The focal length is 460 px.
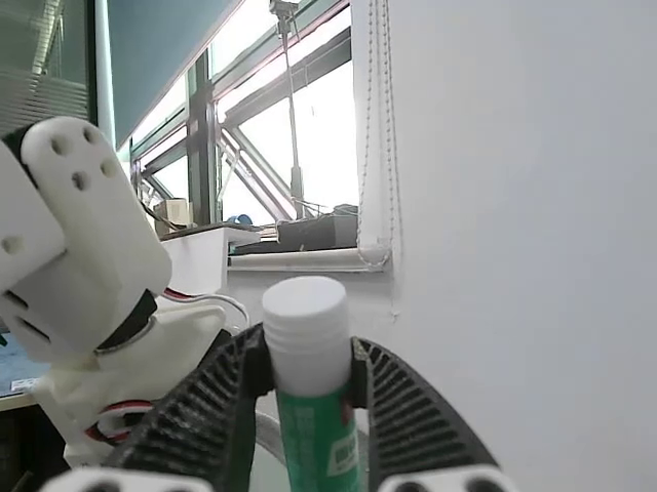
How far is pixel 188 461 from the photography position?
7.9 centimetres

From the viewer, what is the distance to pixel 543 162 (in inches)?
17.92

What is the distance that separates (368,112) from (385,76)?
0.06 metres

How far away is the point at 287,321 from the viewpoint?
11.1 centimetres

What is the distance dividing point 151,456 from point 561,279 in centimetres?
43.4

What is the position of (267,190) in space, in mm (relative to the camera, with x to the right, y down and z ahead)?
(-251, -197, 1615)

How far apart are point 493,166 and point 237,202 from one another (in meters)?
1.43

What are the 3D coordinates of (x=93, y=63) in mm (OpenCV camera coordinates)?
(-1621, -1214, 3066)

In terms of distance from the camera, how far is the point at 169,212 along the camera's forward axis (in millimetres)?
1739

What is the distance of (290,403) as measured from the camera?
120 millimetres

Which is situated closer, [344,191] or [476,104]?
[476,104]

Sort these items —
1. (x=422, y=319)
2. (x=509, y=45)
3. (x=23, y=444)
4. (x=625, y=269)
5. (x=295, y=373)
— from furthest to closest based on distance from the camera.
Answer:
1. (x=23, y=444)
2. (x=422, y=319)
3. (x=509, y=45)
4. (x=625, y=269)
5. (x=295, y=373)

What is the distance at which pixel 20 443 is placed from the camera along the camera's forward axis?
163.3cm

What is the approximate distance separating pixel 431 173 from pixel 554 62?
17.9 cm

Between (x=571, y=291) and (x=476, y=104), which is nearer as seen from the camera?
(x=571, y=291)

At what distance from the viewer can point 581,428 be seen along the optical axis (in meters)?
0.42

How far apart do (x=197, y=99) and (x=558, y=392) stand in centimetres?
194.4

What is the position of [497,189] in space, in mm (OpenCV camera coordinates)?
(169, -62, 497)

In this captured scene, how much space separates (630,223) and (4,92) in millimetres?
3338

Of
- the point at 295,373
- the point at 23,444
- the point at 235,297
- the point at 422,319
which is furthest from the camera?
the point at 23,444

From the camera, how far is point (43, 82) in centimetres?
285.8

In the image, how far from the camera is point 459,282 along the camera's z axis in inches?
21.12

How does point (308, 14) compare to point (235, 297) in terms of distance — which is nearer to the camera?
point (235, 297)
